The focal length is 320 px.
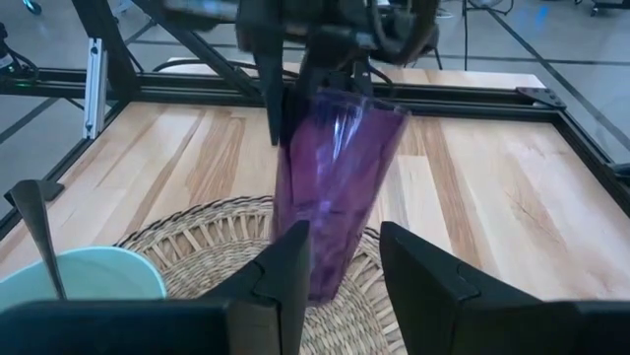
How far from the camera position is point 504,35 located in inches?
125.83

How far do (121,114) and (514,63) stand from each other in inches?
124.01

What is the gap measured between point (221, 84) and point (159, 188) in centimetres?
24.2

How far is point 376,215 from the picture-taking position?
379 mm

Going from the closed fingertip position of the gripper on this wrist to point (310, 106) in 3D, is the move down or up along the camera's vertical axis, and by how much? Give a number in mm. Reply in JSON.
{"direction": "up", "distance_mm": 62}

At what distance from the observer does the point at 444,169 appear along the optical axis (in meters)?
0.439

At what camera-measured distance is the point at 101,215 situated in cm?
37.1

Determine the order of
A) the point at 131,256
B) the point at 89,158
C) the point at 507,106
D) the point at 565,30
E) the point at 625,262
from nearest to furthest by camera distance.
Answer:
1. the point at 131,256
2. the point at 625,262
3. the point at 89,158
4. the point at 507,106
5. the point at 565,30

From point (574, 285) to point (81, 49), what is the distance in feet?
11.076

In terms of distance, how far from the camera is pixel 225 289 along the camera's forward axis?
0.060 m

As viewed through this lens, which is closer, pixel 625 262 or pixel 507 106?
pixel 625 262

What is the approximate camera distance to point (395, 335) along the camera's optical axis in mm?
276

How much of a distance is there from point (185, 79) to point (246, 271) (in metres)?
0.584

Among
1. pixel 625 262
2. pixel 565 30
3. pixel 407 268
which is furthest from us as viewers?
pixel 565 30

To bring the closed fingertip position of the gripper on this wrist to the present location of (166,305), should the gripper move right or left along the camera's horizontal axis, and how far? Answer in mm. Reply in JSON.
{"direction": "left", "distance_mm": 27}

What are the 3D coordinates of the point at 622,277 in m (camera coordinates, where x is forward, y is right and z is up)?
(0.321, 0.314, -0.102)

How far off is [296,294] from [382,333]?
237 millimetres

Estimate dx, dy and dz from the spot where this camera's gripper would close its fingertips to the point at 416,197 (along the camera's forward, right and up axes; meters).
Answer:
(0.291, 0.117, -0.006)

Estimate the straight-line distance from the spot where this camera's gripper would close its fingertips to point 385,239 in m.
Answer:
0.016

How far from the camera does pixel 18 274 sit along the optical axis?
0.765 ft

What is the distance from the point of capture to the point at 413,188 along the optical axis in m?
0.412

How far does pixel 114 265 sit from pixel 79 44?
327.5 cm

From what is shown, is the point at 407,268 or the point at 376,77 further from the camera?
the point at 376,77

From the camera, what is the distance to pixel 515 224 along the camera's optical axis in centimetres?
37.0

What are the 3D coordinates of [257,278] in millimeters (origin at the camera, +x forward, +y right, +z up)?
(65, -12, -21)

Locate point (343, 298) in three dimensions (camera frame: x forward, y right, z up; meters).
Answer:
(0.302, 0.026, -0.115)

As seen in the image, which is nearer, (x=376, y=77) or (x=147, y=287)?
(x=147, y=287)
